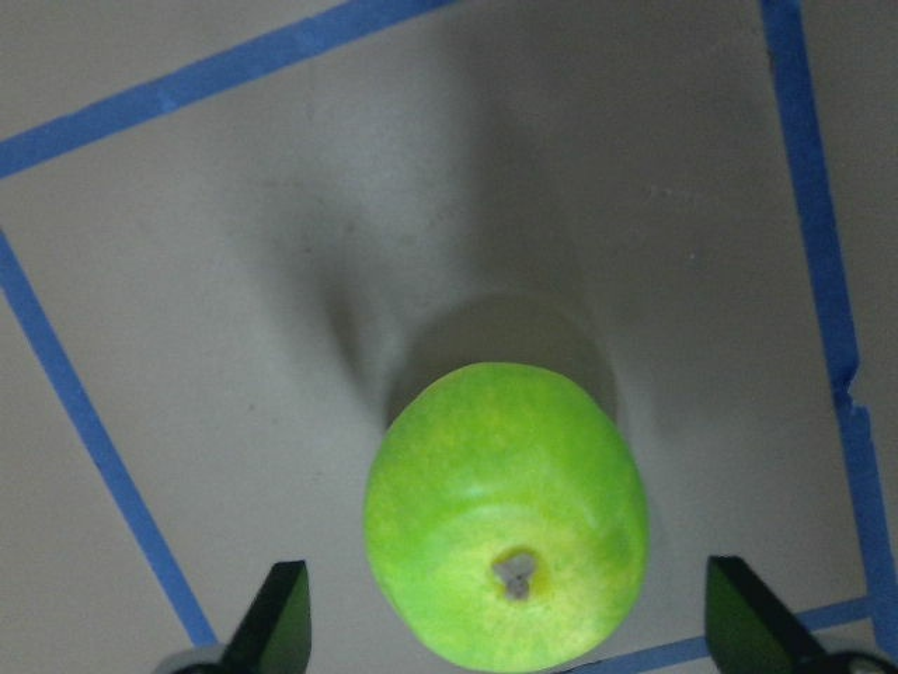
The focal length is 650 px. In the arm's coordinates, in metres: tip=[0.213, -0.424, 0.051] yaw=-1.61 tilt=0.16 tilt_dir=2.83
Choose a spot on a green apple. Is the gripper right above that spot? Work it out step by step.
Green apple: at (507, 516)
Spot straight below the gripper: (503, 573)
Gap right in the picture ≈ 0.001 m
Gap up in the picture ≈ 0.020 m
Picture right, in the arm's axes = (cos(yaw), sin(yaw)) = (cos(-1.61), sin(-1.61)) = (-0.039, -0.999)
Picture up, in the arm's axes = (-sin(yaw), cos(yaw)) = (0.999, -0.039)
Move = gap right × picture right + gap up × picture up = 0.001 × (-0.039, -0.999) + 0.020 × (0.999, -0.039) = (0.020, -0.002) m
New position = tip + move = (0.213, -0.424) + (0.020, -0.002) = (0.233, -0.426) m
Distance to move = √(0.020² + (-0.002)²) = 0.02010 m
Lined up (within 0.02 m)? 0.02010 ≥ 0.02, so no
